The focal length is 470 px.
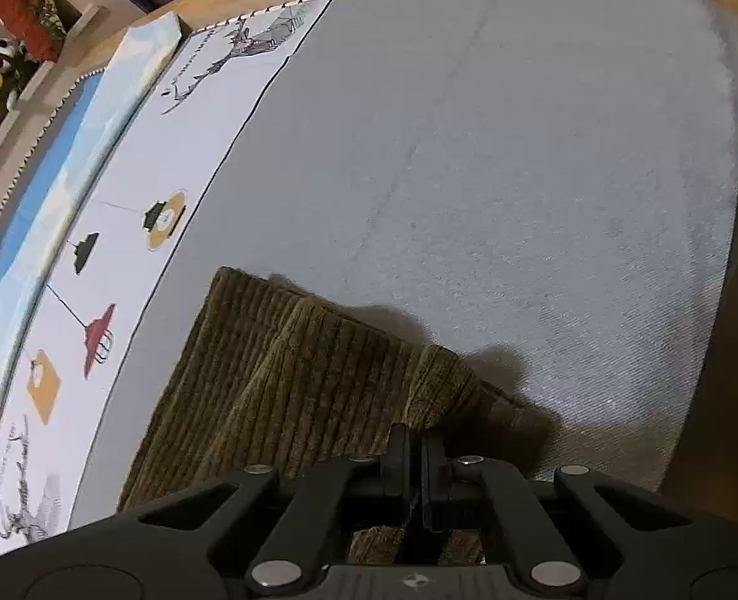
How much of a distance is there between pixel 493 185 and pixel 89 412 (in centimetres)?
38.2

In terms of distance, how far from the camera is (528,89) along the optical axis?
25.2 centimetres

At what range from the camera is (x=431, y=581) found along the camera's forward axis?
5.4 cm

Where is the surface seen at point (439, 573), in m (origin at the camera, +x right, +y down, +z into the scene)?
(0.009, 0.037, 0.055)

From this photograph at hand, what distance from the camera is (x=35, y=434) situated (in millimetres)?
430

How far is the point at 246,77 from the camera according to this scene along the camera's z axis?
0.432m

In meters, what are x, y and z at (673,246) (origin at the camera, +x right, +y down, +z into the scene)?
(0.135, -0.026, 0.180)

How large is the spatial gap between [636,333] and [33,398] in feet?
1.981

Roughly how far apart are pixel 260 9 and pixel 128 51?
13.74 inches

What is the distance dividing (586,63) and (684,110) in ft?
0.227

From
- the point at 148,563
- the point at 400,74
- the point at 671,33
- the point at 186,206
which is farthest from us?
the point at 186,206

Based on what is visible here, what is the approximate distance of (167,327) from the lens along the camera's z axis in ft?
1.111

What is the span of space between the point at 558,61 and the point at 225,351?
0.267 m

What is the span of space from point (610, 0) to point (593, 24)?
32 millimetres

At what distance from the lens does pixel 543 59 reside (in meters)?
0.254

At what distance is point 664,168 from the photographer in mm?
194

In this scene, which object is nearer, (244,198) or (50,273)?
(244,198)

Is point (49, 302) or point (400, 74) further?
point (49, 302)

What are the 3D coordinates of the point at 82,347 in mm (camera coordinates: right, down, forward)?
(-296, 44, 419)

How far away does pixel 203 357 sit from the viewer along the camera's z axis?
0.269 meters

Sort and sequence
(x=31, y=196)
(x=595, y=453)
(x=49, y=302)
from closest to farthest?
(x=595, y=453) → (x=49, y=302) → (x=31, y=196)

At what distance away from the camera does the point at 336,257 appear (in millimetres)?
274

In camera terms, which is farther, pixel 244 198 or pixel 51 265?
pixel 51 265
